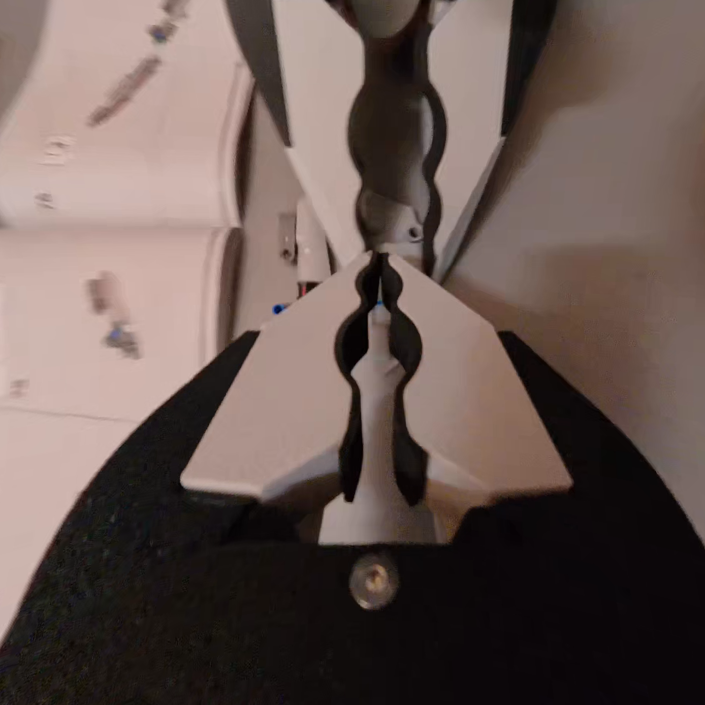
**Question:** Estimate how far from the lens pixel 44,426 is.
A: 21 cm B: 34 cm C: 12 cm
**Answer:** A

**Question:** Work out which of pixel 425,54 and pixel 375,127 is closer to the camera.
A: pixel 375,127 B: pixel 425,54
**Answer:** B

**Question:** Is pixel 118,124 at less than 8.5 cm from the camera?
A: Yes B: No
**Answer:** B

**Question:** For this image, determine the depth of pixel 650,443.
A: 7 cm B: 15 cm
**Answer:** B

